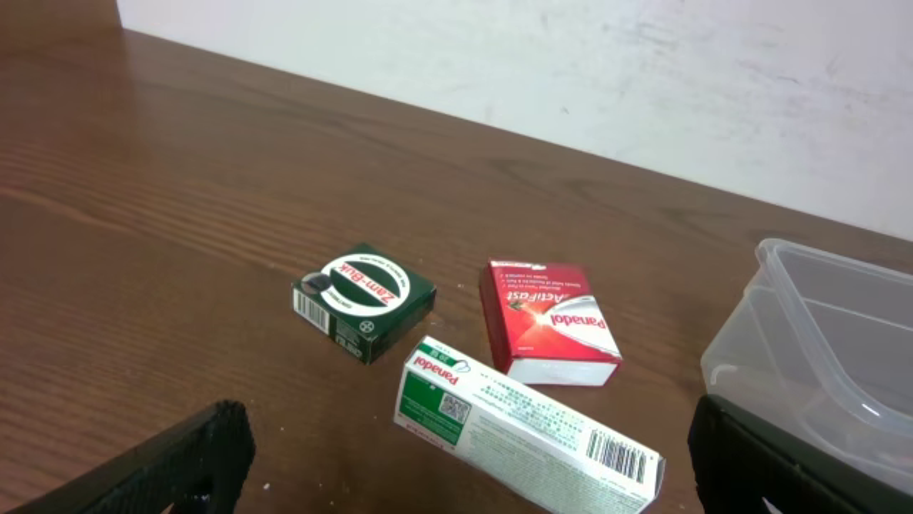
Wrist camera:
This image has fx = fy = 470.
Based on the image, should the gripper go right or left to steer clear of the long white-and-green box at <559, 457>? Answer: left
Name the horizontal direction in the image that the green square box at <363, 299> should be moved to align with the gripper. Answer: right
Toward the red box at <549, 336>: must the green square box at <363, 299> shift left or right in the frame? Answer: right
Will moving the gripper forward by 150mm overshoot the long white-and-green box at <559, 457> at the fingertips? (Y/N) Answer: Y.
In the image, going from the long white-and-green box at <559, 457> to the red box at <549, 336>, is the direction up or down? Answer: up
